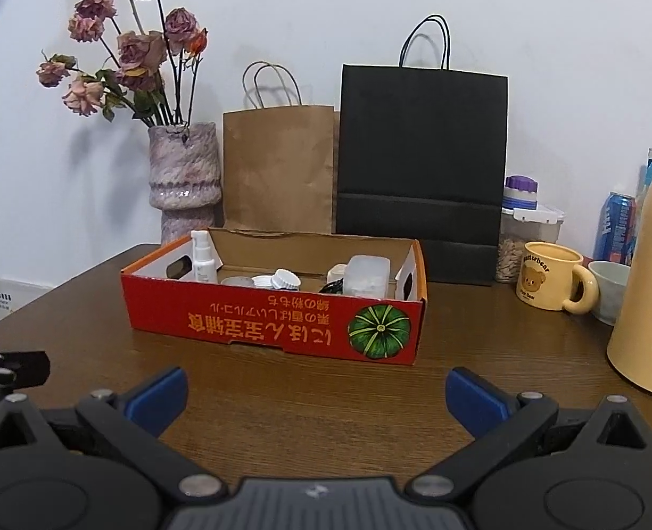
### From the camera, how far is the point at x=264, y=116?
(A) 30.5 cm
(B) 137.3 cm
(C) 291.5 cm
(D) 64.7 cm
(D)

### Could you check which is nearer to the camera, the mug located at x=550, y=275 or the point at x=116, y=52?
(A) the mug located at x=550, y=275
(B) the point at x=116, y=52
(A)

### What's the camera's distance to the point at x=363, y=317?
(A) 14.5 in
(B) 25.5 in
(A)

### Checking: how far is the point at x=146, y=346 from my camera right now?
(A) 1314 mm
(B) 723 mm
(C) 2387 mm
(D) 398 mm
(D)

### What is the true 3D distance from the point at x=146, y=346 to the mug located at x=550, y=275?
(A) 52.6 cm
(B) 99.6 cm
(A)

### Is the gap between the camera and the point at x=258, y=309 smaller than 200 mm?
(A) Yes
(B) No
(B)

